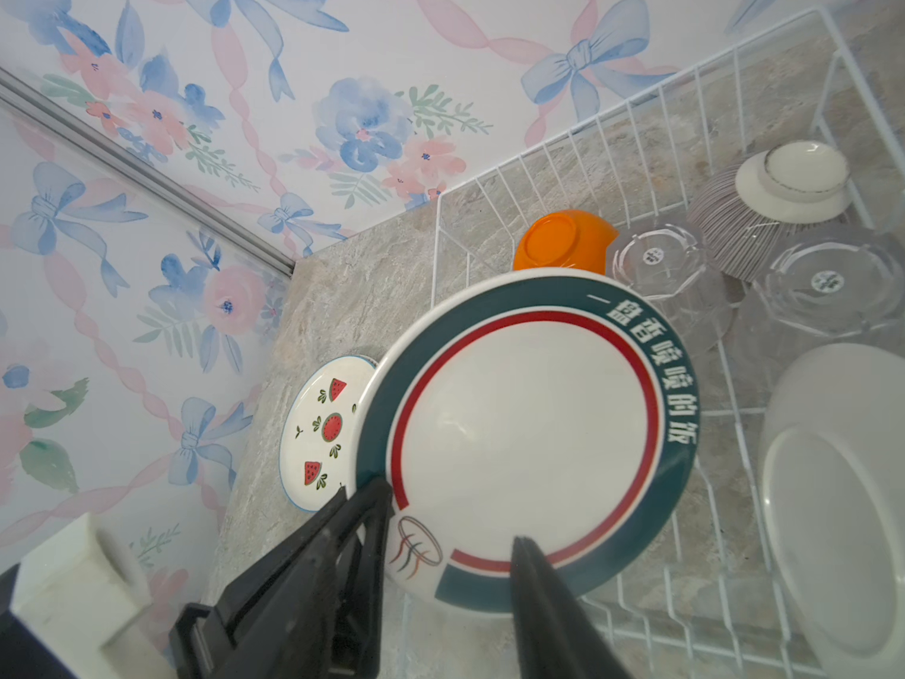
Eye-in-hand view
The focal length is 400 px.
Because of the small pale ribbed bowl at (x=743, y=236), which side of the frame is the risky lane, right or left? right
If the camera swivels sideways, in which direction, right or left, does the small pale ribbed bowl at (x=743, y=236) get centred before it is lost? right
